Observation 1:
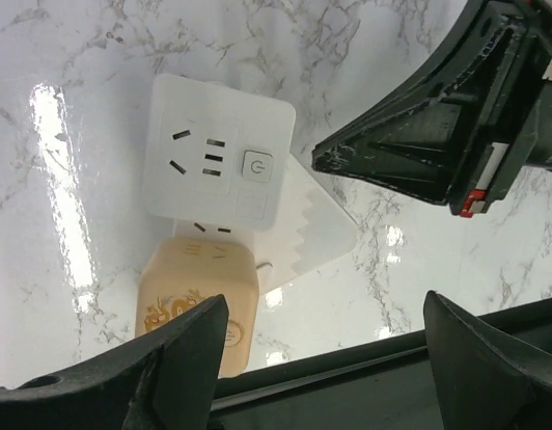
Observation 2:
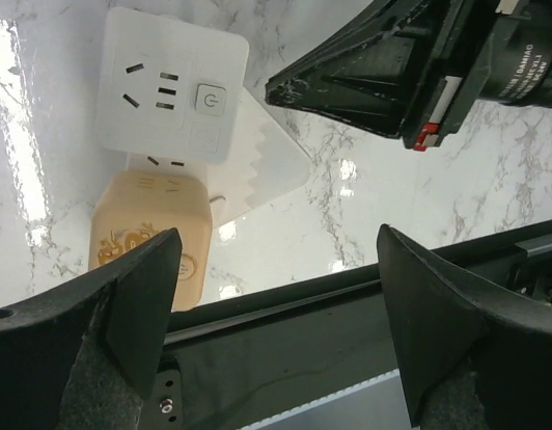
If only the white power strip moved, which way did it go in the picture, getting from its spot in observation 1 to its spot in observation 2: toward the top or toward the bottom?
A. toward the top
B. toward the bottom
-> A
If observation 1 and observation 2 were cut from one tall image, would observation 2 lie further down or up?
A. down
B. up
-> A
